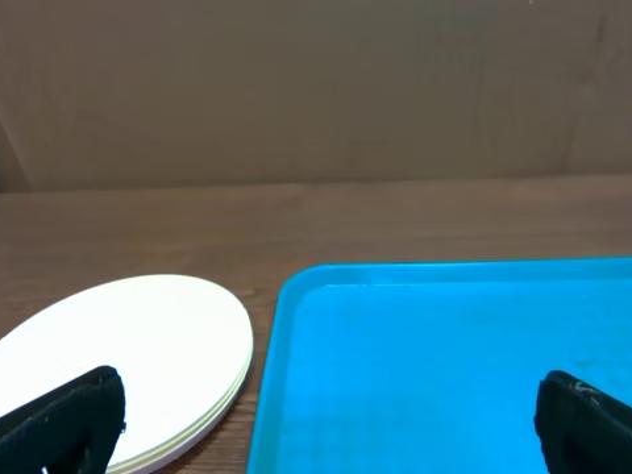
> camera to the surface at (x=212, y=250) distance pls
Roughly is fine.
0.47 m
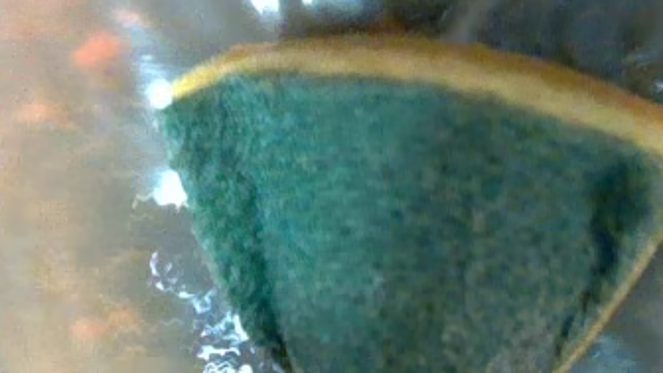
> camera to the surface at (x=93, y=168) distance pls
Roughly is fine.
0.11 m
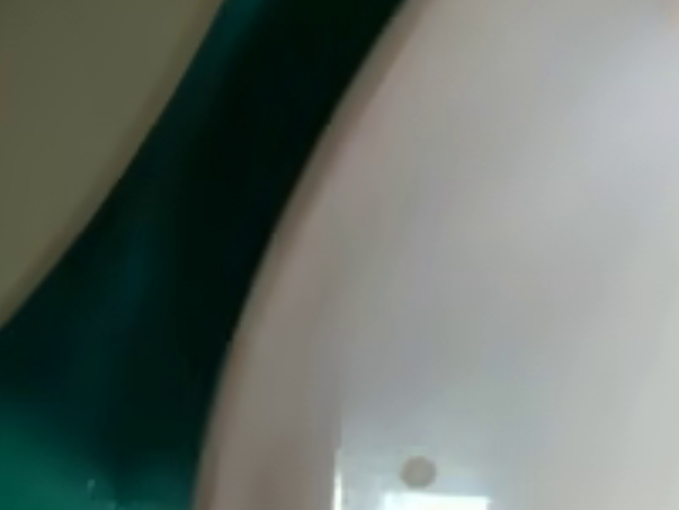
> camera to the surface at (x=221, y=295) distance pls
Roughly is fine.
0.10 m
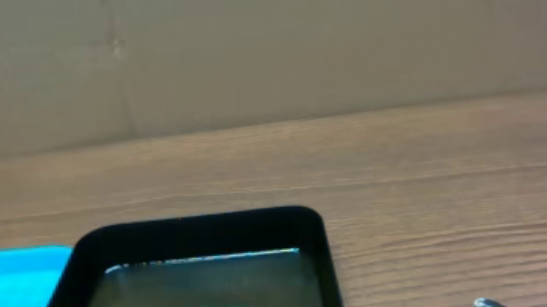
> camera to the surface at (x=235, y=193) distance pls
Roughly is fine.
0.49 m
